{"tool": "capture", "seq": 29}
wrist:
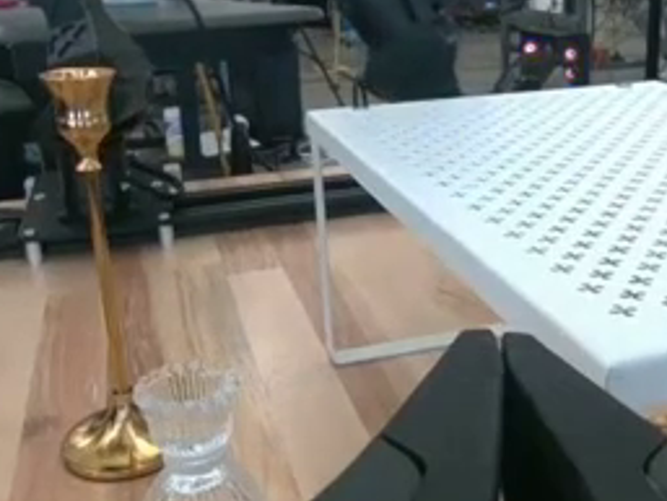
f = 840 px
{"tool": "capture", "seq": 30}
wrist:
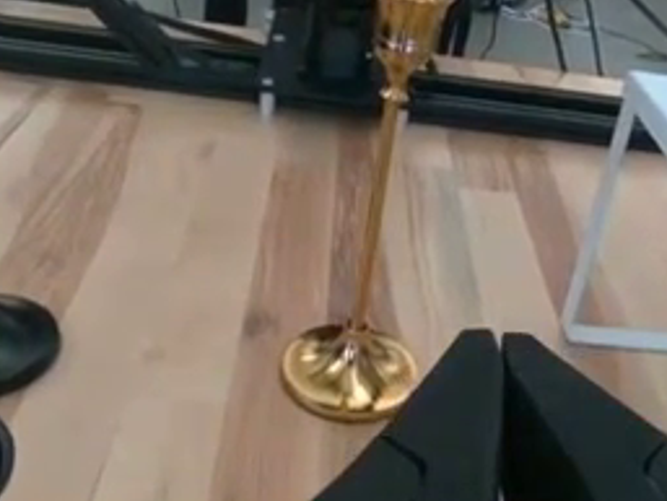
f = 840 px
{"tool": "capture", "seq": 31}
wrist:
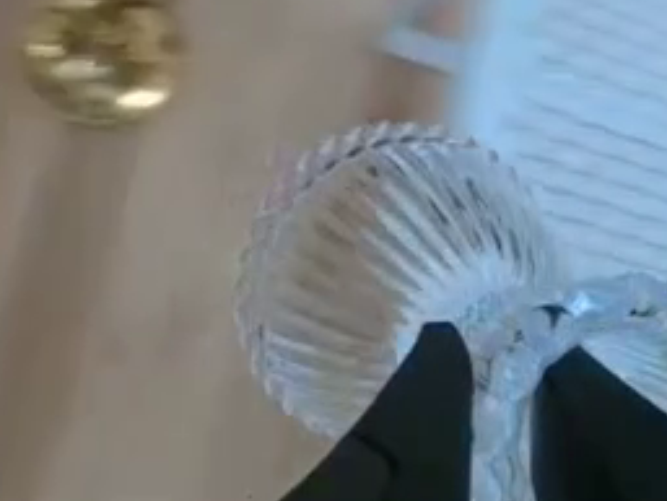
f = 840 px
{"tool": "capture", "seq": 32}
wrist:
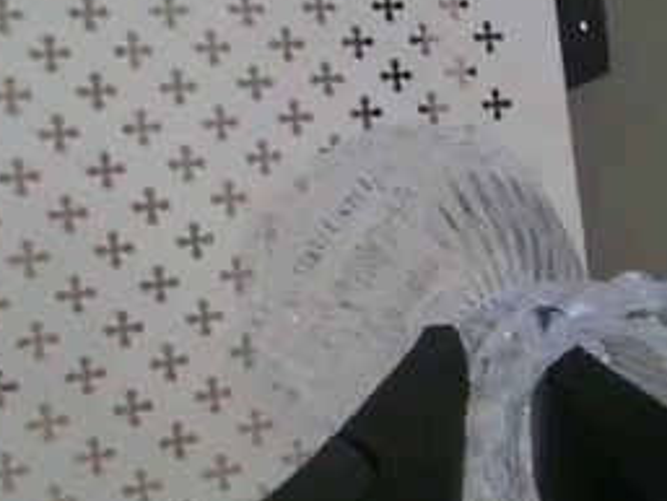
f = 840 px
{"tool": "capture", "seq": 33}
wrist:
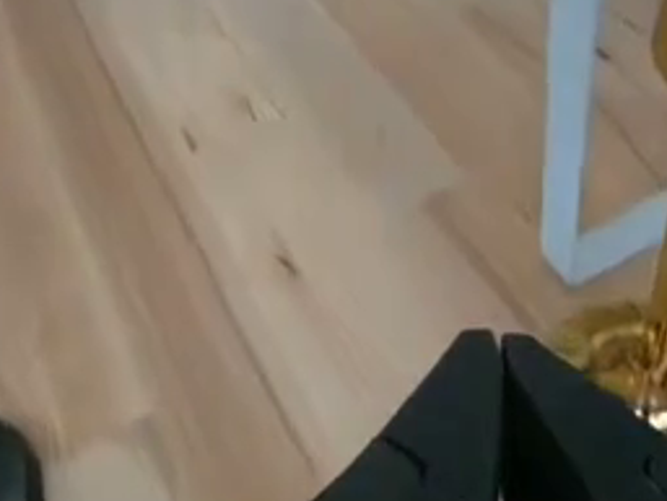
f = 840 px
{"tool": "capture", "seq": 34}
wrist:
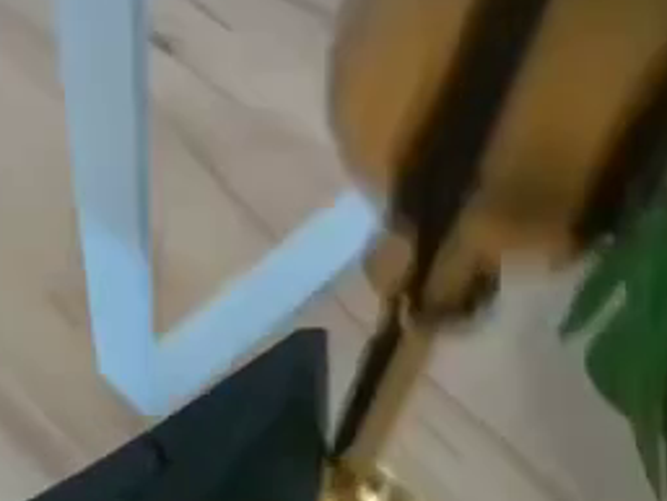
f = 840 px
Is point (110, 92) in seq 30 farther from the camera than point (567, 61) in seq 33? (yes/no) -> Yes.
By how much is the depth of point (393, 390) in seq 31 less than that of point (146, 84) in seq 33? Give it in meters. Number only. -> 0.274
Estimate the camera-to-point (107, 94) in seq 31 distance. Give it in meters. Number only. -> 0.368
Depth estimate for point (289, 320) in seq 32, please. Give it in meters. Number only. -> 0.164
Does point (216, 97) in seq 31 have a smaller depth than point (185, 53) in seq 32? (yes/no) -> No.
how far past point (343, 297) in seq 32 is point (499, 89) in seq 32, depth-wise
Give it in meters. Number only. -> 0.031
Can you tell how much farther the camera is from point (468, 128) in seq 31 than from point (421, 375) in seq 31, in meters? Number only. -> 0.157
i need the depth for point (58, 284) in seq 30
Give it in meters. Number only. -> 0.449
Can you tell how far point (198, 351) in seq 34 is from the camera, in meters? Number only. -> 0.193
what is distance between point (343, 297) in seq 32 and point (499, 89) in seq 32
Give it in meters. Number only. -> 0.066
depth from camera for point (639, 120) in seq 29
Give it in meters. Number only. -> 0.412
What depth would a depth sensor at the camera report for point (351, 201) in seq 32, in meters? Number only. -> 0.168
